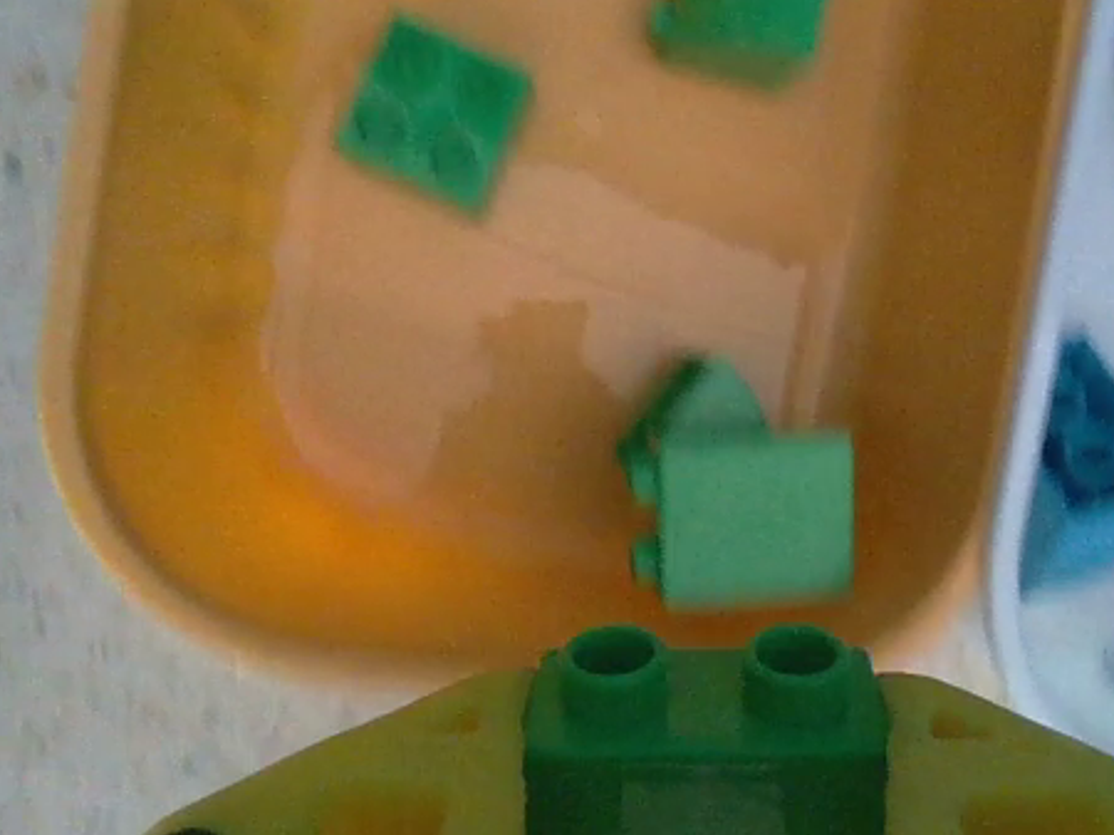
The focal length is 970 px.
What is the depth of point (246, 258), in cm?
20.3
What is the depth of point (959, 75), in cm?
20.9
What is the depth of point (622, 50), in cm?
22.1
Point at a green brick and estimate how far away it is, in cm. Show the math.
Position in the image: (434, 120)
Edges: (364, 81), (509, 147)
Size in pixels = sqrt((509 - 364)^2 + (147 - 81)^2) = 159 px
Physical size: about 3.1 cm
Distance from the camera = focal length * physical size / size in pixels = 970 * 3.1 / 159 = 18.9 cm
